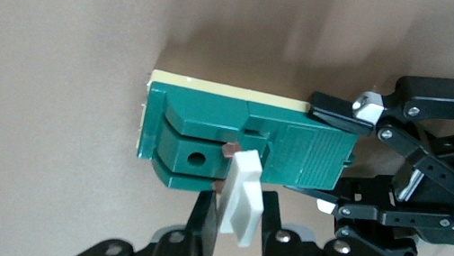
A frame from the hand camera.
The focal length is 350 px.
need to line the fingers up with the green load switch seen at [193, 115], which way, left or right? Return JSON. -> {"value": "left"}
